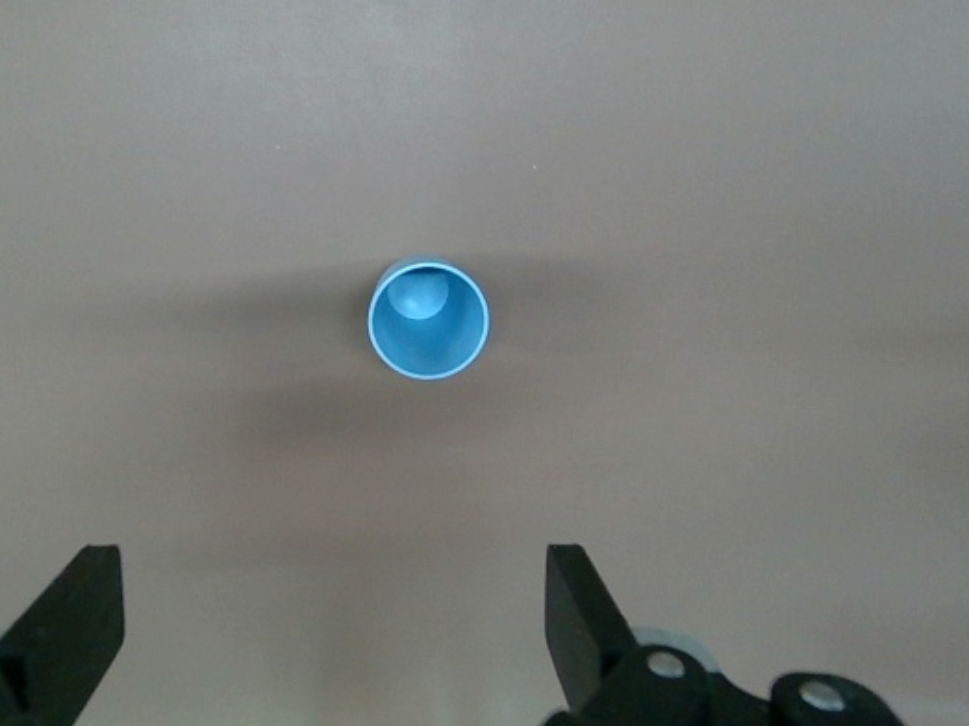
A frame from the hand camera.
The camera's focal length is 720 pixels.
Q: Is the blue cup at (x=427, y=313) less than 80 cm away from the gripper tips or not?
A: Yes.
